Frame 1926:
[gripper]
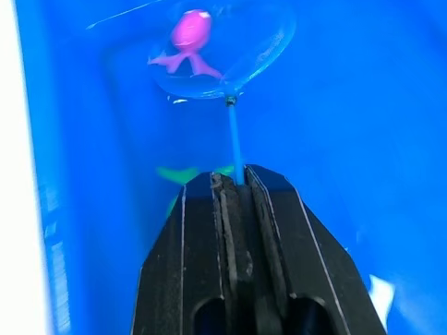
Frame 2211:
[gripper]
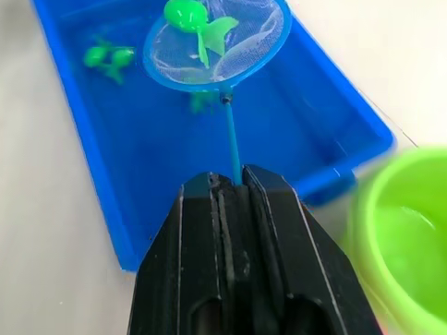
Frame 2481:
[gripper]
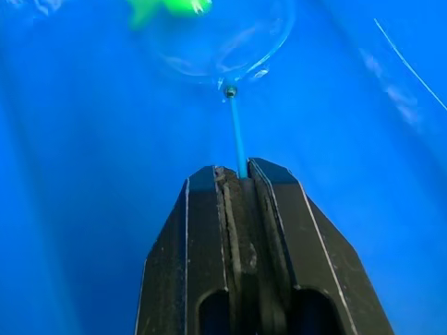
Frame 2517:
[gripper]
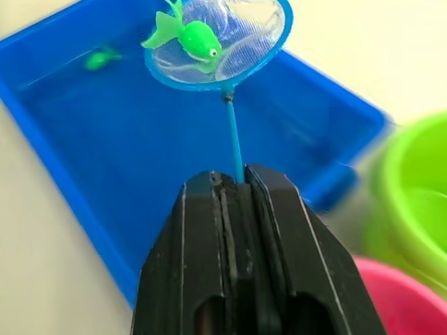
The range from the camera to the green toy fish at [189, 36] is 18.7 centimetres.
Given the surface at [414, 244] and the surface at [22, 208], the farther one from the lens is the surface at [22, 208].
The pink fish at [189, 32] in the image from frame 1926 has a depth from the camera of 16.6 centimetres.
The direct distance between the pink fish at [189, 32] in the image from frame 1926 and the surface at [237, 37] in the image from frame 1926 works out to 2.3 centimetres.
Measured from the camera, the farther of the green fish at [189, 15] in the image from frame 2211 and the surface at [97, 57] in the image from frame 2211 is the surface at [97, 57] in the image from frame 2211.
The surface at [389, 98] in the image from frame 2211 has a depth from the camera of 31.5 centimetres.
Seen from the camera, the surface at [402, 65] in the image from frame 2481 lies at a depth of 16.2 centimetres.
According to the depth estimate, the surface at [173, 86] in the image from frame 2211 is 18.3 centimetres from the camera.
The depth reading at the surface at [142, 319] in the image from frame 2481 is 5.5 centimetres.
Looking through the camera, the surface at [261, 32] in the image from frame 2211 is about 18.0 centimetres away.
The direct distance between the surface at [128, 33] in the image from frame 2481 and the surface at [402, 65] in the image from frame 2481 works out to 12.6 centimetres.
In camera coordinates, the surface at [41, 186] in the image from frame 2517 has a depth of 29.2 centimetres.
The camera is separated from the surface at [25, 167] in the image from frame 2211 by 29.7 centimetres.
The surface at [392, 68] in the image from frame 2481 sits 16.4 centimetres from the camera.
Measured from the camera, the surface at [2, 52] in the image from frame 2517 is 32.1 centimetres away.
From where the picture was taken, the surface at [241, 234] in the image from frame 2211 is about 6.8 centimetres away.
